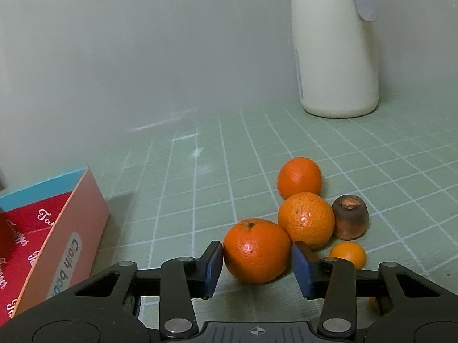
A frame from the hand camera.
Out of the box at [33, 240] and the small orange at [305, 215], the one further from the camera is the box.
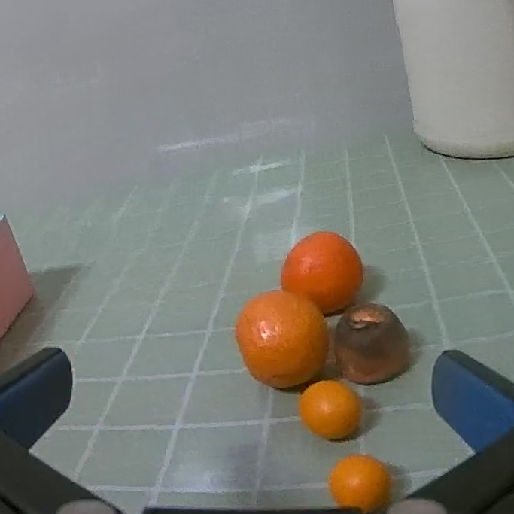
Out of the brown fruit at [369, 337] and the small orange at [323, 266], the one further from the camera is the small orange.
